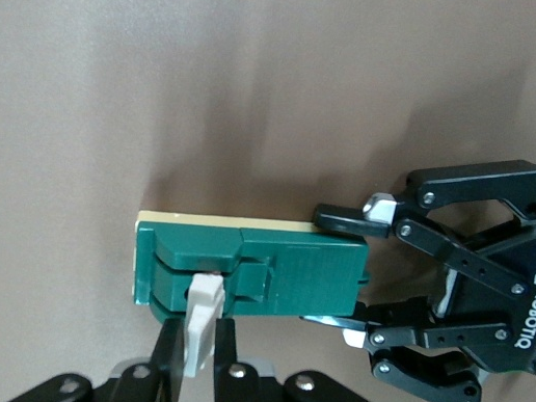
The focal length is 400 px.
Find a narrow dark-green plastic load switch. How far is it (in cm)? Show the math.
Location: (283, 268)
Edge pixels: (135, 264), (364, 273)
Span in the image = √((364 − 135)² + (273 − 264)²) = 229 px
Physical span ≈ 11.8 cm
Depth = focal length × physical span / span in the image = 400 × 11.8 / 229 = 20.6 cm
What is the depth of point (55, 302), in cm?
23.1
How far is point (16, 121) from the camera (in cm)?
19.8
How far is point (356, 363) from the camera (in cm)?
27.0
